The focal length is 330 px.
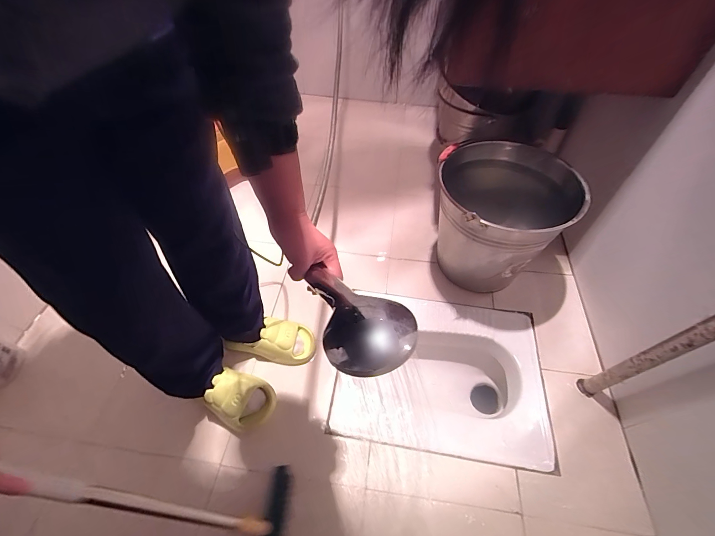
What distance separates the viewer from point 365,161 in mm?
1397

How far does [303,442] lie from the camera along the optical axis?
71.6 cm

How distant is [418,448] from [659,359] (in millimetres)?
486

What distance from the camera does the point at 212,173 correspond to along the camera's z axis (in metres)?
0.52

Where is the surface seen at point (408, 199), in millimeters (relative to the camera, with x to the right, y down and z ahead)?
(191, -256, 1220)

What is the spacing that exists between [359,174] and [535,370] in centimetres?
92.7

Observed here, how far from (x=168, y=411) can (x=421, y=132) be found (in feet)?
4.71

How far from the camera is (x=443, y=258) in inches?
37.07

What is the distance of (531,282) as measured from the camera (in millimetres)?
1024

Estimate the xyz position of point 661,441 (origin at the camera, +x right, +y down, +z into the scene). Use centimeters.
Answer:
(71.3, 40.7, 76.9)

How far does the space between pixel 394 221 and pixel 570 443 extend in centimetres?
77.6

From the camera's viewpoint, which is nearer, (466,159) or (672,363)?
(672,363)

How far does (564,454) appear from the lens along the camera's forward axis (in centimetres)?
71.1

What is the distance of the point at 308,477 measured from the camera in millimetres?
676

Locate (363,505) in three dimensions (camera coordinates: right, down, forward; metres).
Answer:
(0.011, 0.469, 0.647)

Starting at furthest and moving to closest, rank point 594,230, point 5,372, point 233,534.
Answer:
1. point 594,230
2. point 5,372
3. point 233,534

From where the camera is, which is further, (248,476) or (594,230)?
(594,230)

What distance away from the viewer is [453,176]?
91.9cm

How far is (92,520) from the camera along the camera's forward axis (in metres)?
0.63

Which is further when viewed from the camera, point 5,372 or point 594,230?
point 594,230

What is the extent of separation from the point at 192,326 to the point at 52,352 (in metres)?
0.57

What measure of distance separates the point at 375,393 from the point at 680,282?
2.277ft

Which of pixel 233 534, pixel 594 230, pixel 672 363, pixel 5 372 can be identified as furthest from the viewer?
pixel 594 230
